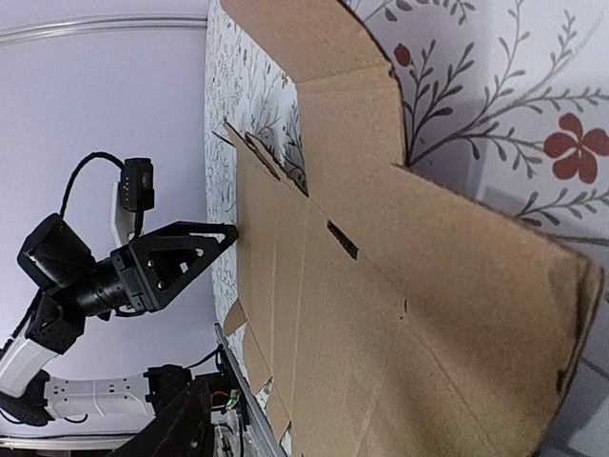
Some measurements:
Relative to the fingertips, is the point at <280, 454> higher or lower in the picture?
lower
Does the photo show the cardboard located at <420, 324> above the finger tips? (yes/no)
yes
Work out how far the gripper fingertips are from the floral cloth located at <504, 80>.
102 mm
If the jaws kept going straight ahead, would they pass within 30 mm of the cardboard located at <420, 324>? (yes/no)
no
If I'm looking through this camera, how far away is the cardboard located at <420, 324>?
86 mm
